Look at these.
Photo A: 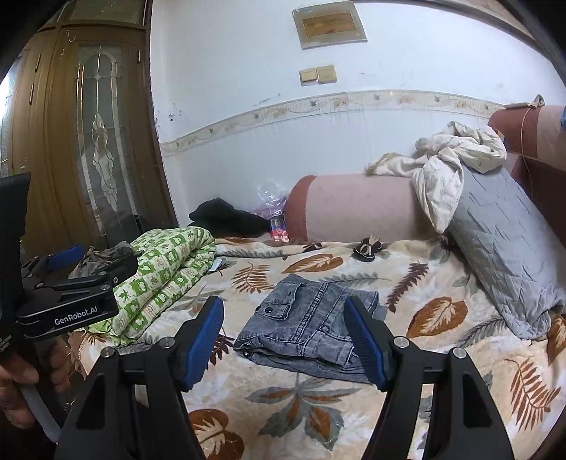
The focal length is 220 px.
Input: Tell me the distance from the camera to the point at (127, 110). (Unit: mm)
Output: 848 mm
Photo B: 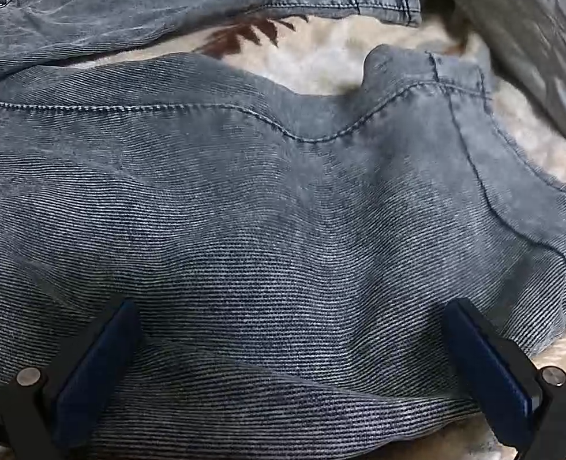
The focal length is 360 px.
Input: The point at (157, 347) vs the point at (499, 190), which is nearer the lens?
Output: the point at (157, 347)
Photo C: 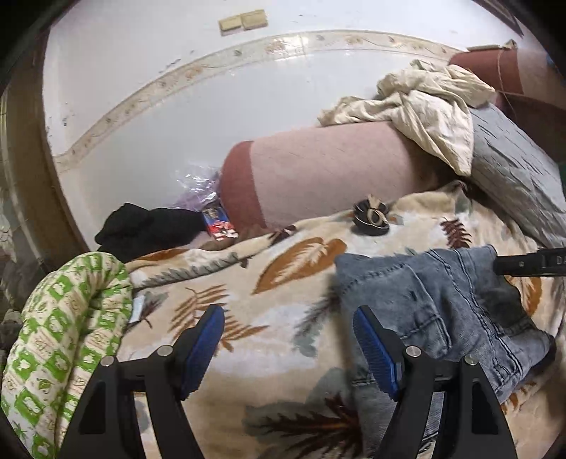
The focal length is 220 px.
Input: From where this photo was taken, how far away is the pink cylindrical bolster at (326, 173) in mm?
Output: 460 mm
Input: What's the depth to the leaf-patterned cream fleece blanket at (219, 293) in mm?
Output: 333 mm
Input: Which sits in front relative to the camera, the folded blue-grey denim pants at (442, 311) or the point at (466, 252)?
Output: the folded blue-grey denim pants at (442, 311)
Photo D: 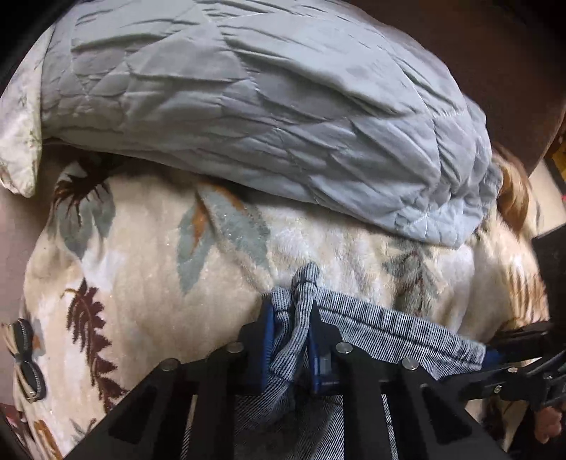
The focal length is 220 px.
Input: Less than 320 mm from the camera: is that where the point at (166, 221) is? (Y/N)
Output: Y
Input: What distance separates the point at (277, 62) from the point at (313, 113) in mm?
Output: 42 mm
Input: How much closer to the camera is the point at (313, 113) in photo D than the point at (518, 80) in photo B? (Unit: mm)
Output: 94 mm
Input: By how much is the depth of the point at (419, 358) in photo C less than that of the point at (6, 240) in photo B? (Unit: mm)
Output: 42 mm
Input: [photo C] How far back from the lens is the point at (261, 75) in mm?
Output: 545 mm
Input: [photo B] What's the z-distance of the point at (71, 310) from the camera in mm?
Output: 102 mm
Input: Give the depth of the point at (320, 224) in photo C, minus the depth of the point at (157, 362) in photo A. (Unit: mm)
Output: 374 mm
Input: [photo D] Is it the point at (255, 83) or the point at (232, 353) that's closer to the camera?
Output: the point at (232, 353)
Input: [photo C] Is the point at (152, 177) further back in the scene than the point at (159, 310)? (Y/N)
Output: Y
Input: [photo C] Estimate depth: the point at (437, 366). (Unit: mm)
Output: 60 mm
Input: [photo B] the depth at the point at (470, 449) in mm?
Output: 85 mm
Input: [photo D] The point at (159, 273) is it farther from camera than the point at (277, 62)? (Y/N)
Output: Y
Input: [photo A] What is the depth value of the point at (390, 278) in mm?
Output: 496 mm
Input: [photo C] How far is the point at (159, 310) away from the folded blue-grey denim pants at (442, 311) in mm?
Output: 396 mm
